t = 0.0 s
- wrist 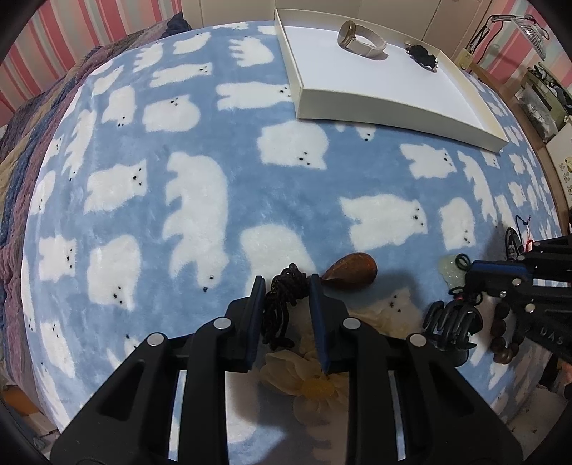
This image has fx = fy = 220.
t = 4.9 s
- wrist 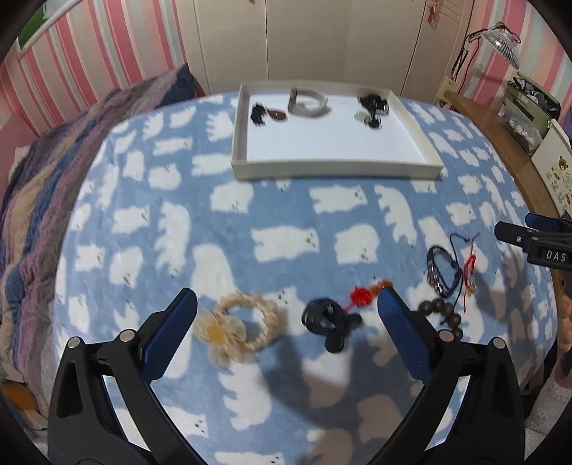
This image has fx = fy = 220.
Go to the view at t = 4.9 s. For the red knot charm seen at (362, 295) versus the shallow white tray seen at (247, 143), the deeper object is the shallow white tray.
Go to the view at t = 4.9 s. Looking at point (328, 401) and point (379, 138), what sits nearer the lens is point (328, 401).
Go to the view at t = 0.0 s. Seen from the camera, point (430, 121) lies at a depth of 16.7 cm.
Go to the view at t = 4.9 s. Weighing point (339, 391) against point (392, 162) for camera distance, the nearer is point (339, 391).
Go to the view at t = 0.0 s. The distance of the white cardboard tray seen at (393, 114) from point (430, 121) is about 4.7 cm.
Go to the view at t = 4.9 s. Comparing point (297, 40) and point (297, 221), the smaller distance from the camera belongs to point (297, 221).
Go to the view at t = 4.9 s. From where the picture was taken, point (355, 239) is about 25.4 cm away.
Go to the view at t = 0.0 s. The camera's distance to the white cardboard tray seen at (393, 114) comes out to 16.4 cm.
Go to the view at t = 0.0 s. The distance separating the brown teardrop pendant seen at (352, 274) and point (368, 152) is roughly 10.4 cm.
